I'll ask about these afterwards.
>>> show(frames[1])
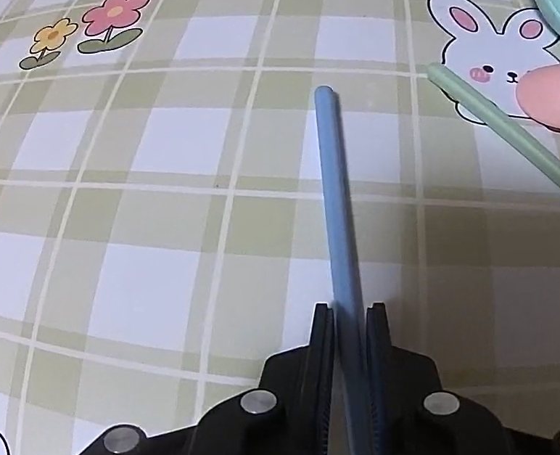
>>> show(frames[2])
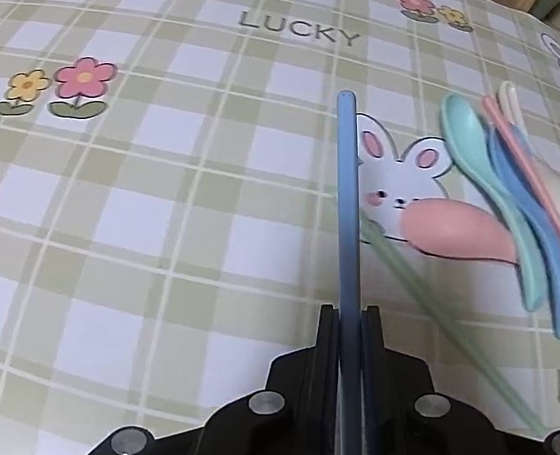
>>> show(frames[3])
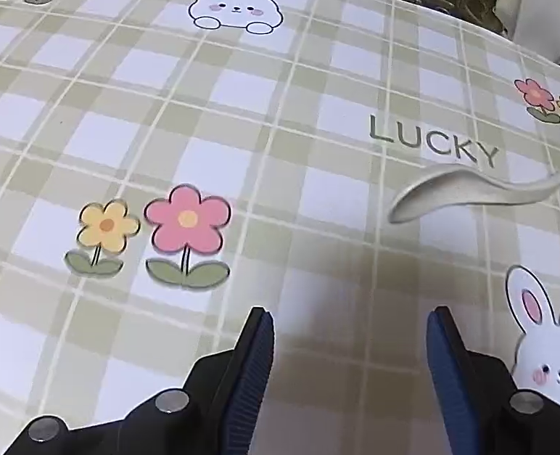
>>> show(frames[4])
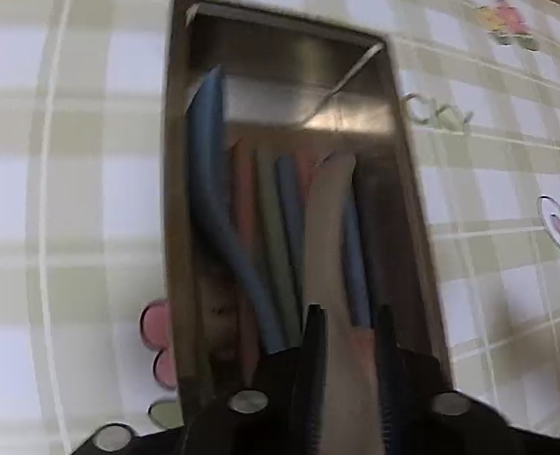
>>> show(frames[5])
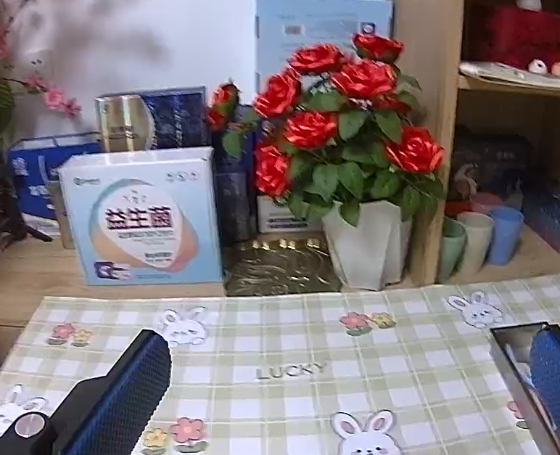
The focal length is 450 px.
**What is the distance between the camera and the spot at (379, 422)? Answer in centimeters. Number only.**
48.0

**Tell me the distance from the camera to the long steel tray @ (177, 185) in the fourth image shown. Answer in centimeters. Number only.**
12.9

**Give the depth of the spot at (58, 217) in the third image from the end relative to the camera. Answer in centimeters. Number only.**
20.1

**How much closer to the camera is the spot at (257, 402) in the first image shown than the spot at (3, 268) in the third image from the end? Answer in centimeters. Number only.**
10.3

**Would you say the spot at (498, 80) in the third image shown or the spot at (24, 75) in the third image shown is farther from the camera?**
spot at (498, 80) in the third image shown

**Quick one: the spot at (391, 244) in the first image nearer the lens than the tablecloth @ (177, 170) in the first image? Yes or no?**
Yes

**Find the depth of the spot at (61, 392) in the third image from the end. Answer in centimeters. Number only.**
16.1

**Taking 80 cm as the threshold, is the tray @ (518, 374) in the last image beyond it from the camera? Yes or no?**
No

